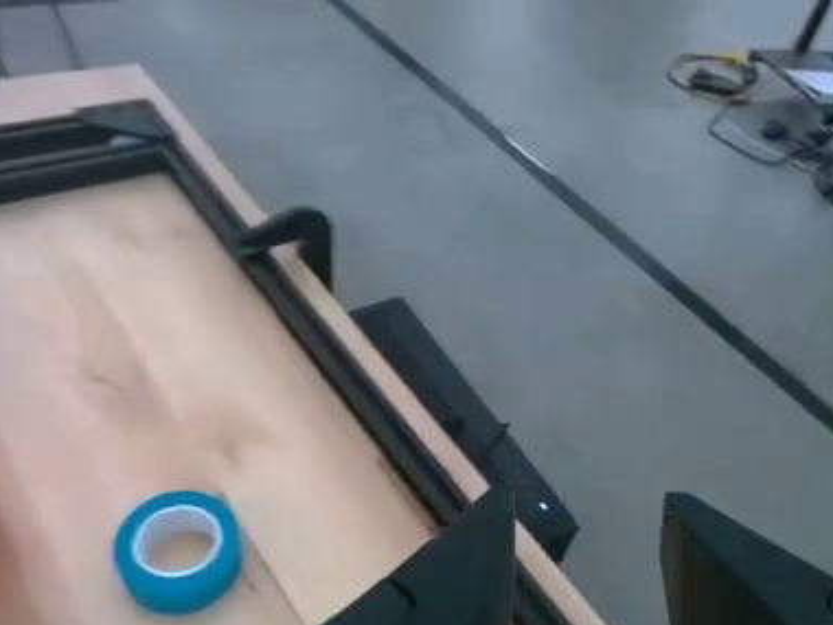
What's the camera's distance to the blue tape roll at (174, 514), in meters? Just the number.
0.383
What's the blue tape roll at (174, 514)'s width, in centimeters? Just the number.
6.2
